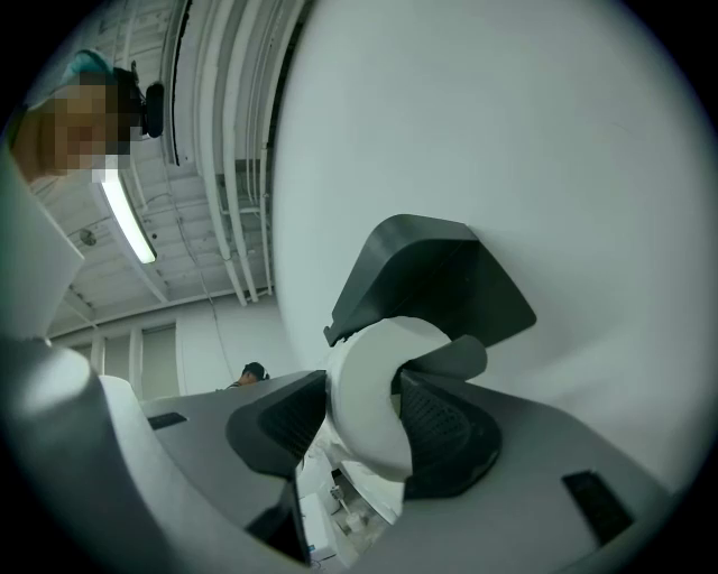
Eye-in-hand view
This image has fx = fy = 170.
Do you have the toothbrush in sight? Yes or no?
No
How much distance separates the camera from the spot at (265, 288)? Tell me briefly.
243 cm or so.
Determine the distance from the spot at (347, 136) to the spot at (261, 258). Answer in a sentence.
I get 229 cm.
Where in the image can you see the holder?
(432, 281)
